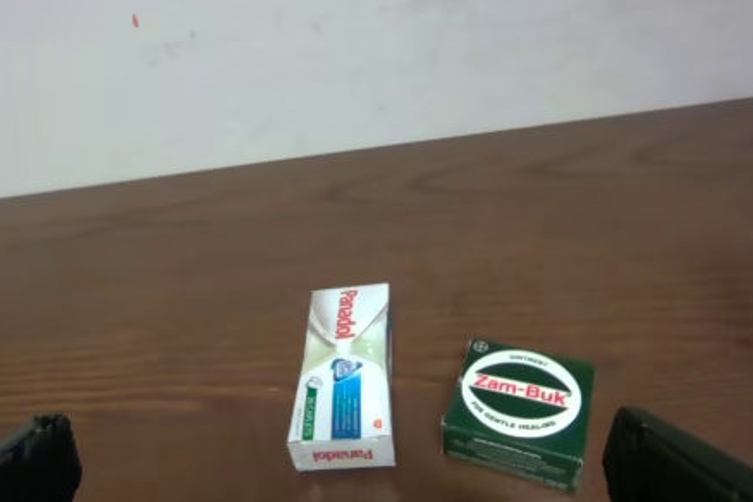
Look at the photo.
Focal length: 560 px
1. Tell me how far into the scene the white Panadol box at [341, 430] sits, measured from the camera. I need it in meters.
The white Panadol box at [341, 430] sits about 0.27 meters away.
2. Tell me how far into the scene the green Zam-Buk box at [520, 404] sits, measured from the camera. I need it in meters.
The green Zam-Buk box at [520, 404] sits about 0.27 meters away.
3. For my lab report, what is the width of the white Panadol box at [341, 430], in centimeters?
5 centimeters
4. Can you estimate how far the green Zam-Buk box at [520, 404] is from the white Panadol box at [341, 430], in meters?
Approximately 0.09 meters.
